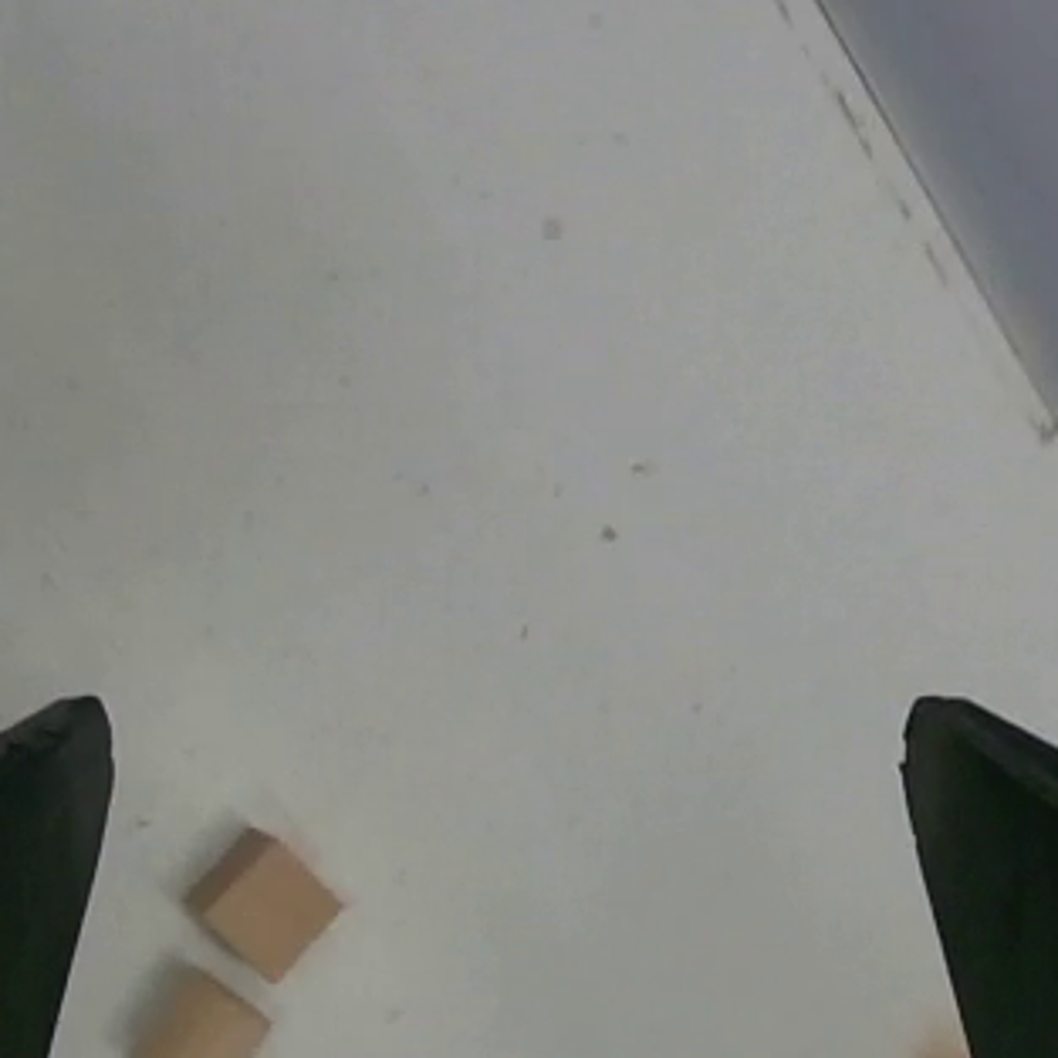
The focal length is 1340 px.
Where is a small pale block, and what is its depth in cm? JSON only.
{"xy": [265, 900], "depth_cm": 37.6}
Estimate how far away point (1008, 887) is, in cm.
11.6
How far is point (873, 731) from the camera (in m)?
0.495
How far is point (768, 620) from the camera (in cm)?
48.0
